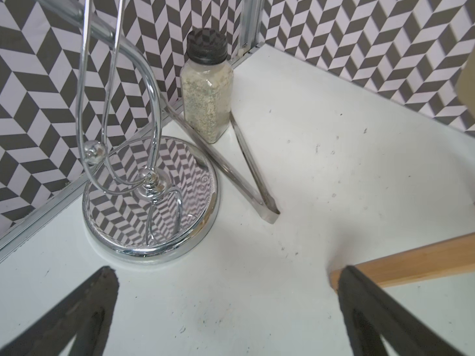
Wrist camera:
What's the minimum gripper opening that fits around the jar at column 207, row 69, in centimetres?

Around 6.4 centimetres, I'd say.

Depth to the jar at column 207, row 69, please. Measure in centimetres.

It's roughly 25.0 centimetres from the lens.

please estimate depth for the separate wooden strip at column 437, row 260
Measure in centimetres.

Roughly 15.5 centimetres from the viewpoint.

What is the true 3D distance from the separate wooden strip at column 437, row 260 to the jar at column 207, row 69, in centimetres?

It's about 25.1 centimetres.

